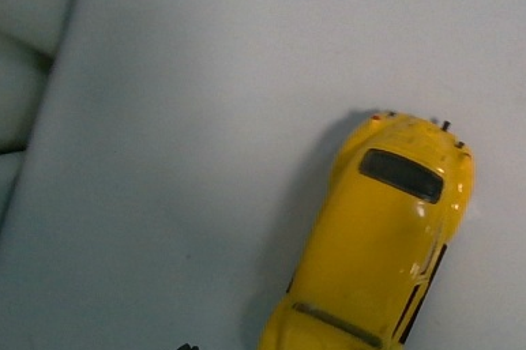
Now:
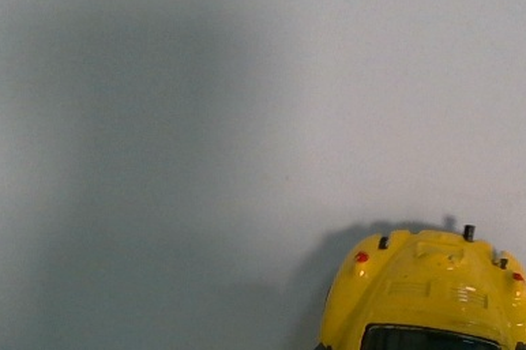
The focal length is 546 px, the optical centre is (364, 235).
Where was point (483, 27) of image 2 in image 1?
out of view
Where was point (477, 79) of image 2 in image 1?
[471, 25]
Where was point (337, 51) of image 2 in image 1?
out of view
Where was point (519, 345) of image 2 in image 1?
on the gripper
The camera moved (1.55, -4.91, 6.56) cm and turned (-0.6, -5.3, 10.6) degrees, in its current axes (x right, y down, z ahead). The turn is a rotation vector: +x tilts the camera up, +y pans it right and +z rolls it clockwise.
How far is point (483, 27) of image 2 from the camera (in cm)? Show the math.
In image 1: out of view, so can't triangulate
Depth by eye ≈ 12.5 cm
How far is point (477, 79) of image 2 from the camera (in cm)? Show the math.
In image 1: (471, 25)
Lens distortion: small
Without the rotation = (471, 25) rotated by (0.6, 5.3, -10.6) degrees = (482, -7)
Parallax in y = -7 - 79 = -86 px
Pixels from centre = -7 - 235 = -242 px
Depth = (focal length * move down - pixels from centre * move ahead) / parallax = (546 * (-4.91) - (-242) * 6.56) / (-86) = (-2680.86 - (-1587.52)) / (-86) = -1093.34 / (-86) = 12.7 cm
